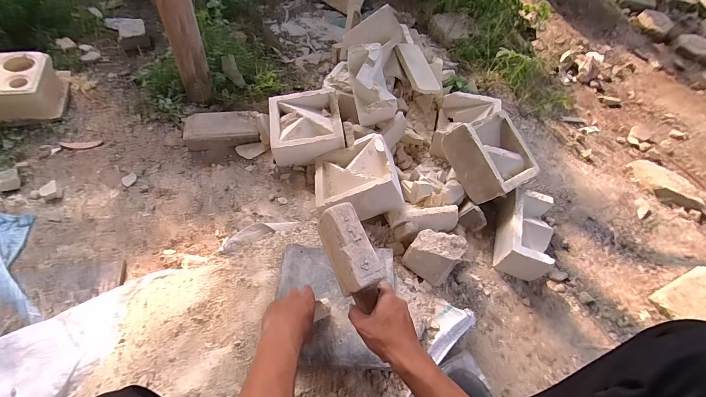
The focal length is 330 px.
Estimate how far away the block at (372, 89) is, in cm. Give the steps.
Endpoints: (363, 44), (380, 122)
Physical span ≈ 23.1 cm
Apparent span = √((380 - 363)² + (122 - 44)²) = 80 px
Depth = focal length × physical span / apparent span = 330 × 23.1 / 80 = 95.3 cm
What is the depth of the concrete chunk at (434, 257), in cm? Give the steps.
Endpoints: (461, 236), (428, 282)
Physical span ≈ 13.6 cm
Apparent span = √((461 - 428)² + (282 - 236)²) = 57 px
Depth = focal length × physical span / apparent span = 330 × 13.6 / 57 = 78.7 cm
